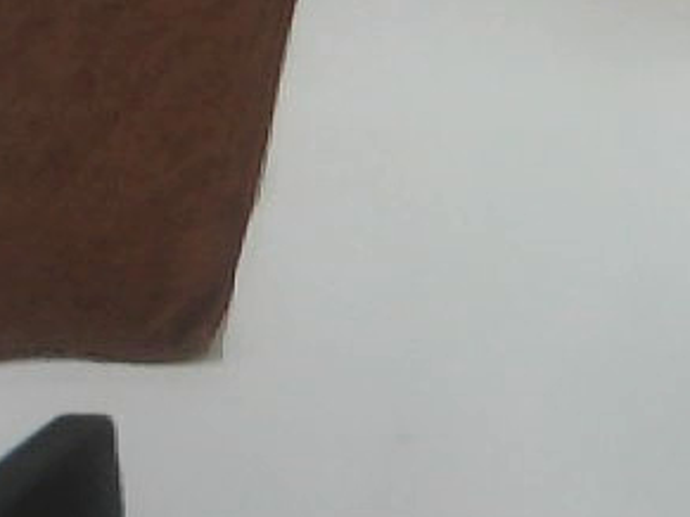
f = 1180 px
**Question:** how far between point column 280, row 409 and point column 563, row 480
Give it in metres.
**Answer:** Straight line: 0.096 m.

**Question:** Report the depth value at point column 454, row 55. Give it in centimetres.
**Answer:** Depth: 48.5 cm.

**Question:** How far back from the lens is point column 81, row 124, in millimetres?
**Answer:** 480 mm from the camera.

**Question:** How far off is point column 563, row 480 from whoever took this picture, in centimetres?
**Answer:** The depth is 37.3 cm.

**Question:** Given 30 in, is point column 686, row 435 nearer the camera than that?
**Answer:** yes

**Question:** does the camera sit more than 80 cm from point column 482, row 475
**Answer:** no

